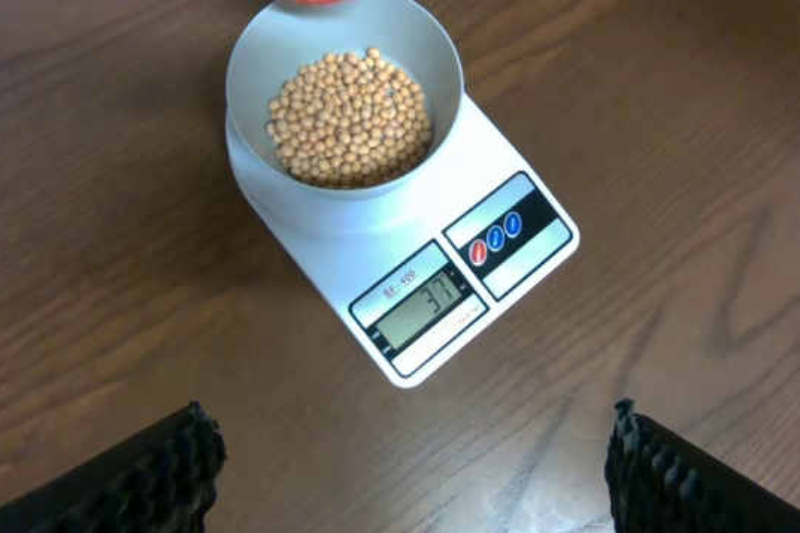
Input: gripper axis vs the scale @ (423,251): inside 0.032 m? Reply YES or NO.
Output: NO
Input: How far ahead along the tool axis is the scale @ (423,251) from the TCP? In m, please. Just the number.
Output: 0.198
